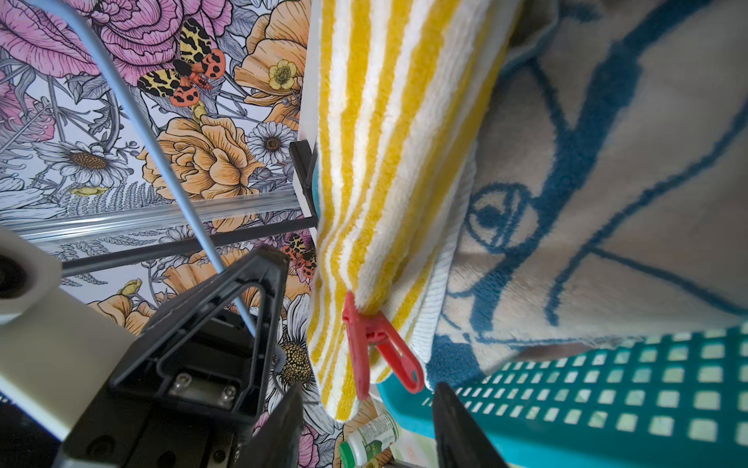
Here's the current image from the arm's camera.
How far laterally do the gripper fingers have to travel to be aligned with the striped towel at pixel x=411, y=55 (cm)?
right 1.3 centimeters
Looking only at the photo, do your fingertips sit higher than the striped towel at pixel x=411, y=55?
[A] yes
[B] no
B
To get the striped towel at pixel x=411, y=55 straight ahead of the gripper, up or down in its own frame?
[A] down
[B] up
B
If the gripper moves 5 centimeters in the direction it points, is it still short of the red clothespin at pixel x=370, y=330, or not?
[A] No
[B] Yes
A
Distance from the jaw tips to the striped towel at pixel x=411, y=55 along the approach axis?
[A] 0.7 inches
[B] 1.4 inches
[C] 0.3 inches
B
